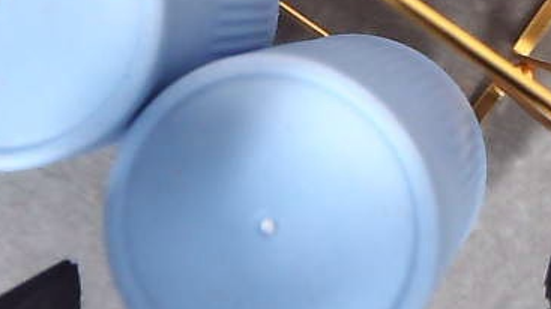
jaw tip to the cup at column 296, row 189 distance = 0.8 inches
